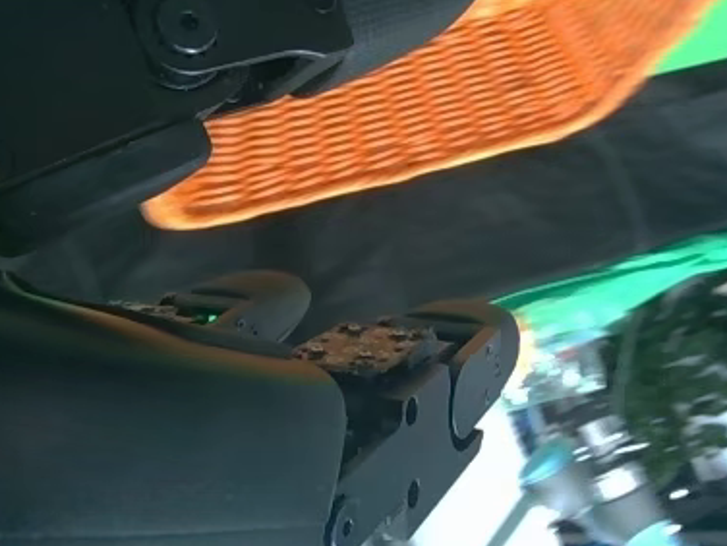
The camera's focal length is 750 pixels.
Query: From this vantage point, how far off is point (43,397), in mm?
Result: 55 mm
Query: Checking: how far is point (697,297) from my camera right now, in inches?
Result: 165.9 in
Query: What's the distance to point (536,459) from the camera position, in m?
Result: 1.586 m
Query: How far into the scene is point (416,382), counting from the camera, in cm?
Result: 10.8 cm
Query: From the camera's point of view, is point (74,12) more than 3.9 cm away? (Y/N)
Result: Y
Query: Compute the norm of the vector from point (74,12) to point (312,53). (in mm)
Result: 27 mm
